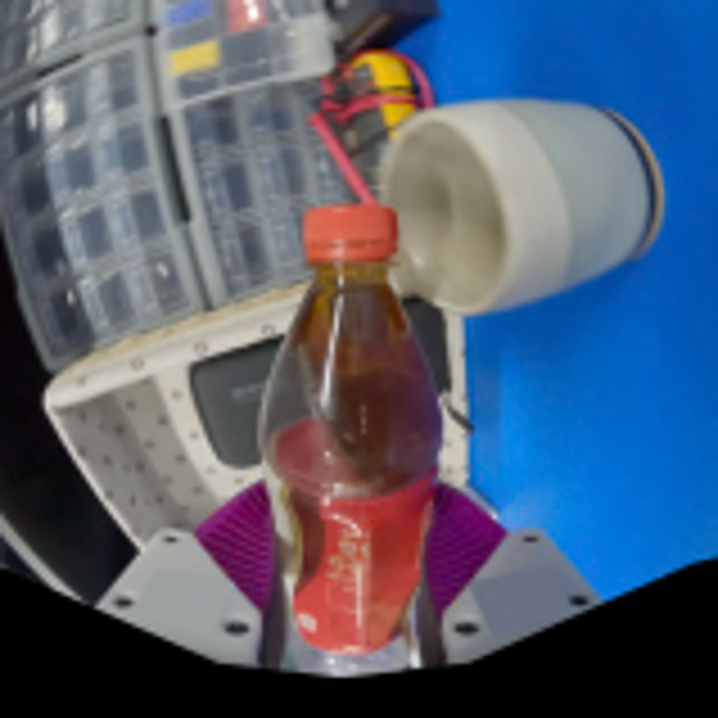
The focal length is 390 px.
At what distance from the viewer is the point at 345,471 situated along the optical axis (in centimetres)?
9.2

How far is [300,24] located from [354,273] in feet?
0.857

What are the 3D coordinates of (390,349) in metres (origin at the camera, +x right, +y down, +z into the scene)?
(0.008, -0.002, 0.095)

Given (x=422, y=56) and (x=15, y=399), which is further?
(x=15, y=399)

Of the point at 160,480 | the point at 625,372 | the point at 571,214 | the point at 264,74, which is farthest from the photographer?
the point at 160,480

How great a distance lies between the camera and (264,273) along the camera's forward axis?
0.341 m

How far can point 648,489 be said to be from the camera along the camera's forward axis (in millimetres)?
180

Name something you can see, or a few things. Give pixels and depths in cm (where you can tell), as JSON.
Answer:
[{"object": "blue table", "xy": [697, 42]}, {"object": "white cup", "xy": [521, 196], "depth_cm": 9.6}, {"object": "bottle", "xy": [354, 426], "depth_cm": 9.2}]

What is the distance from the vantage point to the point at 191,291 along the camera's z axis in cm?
32.1

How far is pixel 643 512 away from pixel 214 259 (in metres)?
0.383

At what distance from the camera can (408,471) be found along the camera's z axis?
96mm

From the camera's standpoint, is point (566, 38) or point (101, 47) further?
point (101, 47)

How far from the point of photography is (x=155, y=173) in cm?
27.3

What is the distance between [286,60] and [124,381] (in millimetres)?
263

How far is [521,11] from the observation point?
13.5cm

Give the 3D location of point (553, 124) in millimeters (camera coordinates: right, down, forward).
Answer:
(66, -76, 103)

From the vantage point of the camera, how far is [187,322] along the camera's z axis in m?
0.312

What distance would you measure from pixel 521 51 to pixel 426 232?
13.2 centimetres
